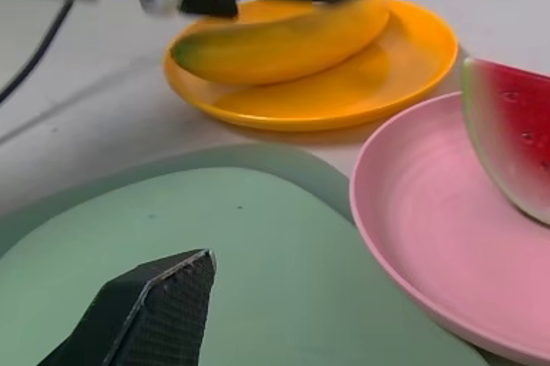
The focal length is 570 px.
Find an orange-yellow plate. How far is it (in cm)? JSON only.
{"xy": [396, 71], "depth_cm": 37.3}
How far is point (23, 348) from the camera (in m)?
0.22
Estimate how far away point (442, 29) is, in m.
0.40
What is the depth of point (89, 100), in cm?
36.6
